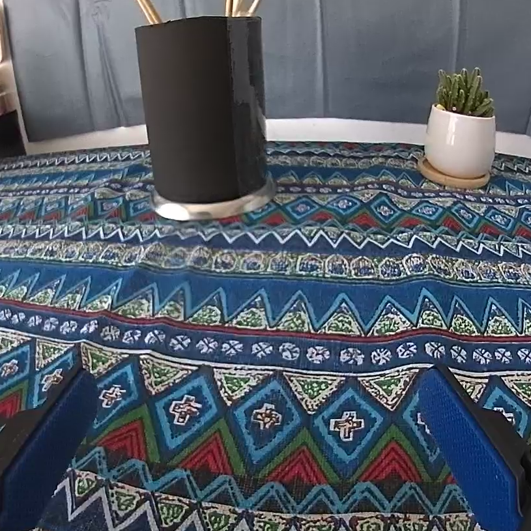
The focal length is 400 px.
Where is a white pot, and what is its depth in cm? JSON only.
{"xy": [462, 142], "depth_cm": 34.7}
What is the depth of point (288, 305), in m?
0.228
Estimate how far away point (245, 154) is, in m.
0.320
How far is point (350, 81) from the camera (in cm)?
53.9
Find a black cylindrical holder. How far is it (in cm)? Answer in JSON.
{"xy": [201, 71], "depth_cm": 27.4}
